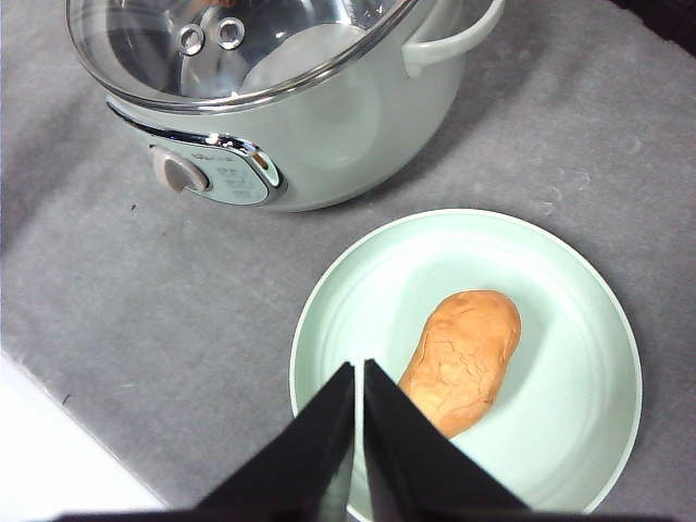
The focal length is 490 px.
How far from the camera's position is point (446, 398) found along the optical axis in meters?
0.259

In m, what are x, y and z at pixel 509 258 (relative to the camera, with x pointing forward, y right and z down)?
(0.320, 0.099, -0.001)

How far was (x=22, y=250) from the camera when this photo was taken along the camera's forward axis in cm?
42.8

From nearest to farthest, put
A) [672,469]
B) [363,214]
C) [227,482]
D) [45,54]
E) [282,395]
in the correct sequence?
1. [227,482]
2. [672,469]
3. [282,395]
4. [363,214]
5. [45,54]

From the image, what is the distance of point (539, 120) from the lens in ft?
1.184

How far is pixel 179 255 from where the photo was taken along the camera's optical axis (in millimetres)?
390

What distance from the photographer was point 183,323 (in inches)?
14.47

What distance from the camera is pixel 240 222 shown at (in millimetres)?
388

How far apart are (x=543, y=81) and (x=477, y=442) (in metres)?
0.264

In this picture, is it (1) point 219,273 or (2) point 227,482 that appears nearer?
(2) point 227,482

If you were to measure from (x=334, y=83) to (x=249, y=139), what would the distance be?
57 mm

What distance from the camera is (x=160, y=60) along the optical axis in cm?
37.4

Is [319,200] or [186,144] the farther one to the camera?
[319,200]

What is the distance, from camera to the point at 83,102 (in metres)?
0.476

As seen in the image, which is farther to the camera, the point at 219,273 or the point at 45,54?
the point at 45,54

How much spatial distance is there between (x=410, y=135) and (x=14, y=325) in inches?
13.81

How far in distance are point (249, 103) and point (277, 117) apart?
0.053ft

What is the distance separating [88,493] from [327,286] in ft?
0.712

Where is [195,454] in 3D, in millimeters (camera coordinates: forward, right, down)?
(331, -109, 130)

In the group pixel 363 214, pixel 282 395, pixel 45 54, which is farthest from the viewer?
pixel 45 54

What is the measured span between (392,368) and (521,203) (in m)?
0.144

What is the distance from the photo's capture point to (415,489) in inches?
2.79

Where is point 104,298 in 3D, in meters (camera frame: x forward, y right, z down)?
(0.391, -0.200, 0.031)
